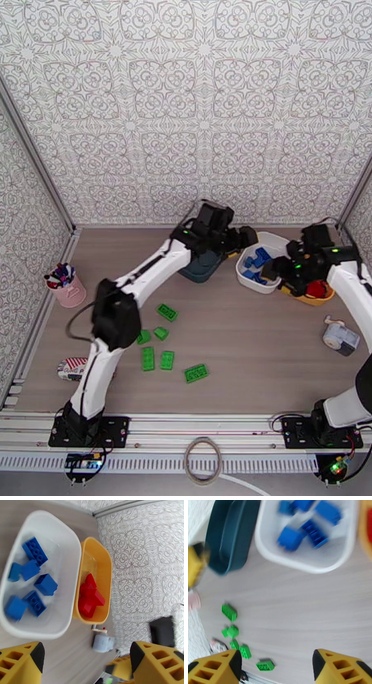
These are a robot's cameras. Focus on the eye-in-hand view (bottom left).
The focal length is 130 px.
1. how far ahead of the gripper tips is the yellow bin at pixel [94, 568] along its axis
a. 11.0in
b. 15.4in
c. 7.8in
b. 15.4in
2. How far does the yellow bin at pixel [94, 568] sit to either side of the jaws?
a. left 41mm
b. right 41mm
b. right 41mm
